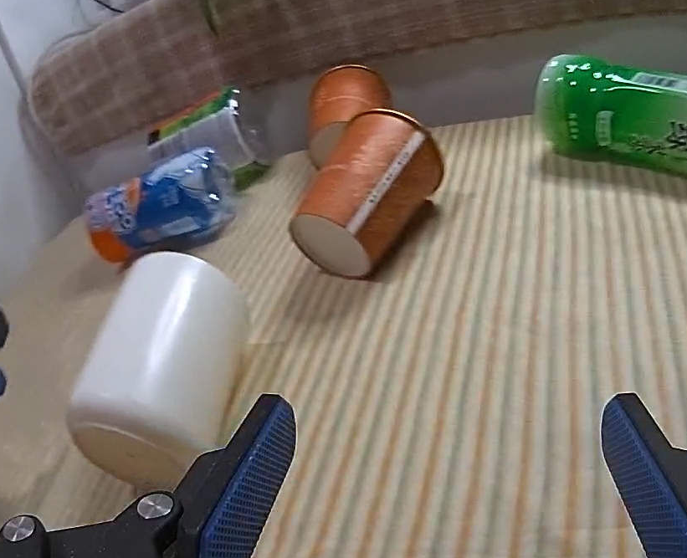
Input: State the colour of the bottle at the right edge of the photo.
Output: The bottle at the right edge is green.
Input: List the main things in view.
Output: Paper cups, bottles, a white cylindrical container, striped cloth, checked cushion, gripper fingers
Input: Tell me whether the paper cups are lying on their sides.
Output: Yes, the paper cups are lying on their sides.
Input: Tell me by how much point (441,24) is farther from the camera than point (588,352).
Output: 7.5 inches
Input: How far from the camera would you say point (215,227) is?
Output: 16.3 inches
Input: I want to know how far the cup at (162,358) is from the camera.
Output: 8.4 inches
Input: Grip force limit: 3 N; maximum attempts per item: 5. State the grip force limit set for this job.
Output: 3 N
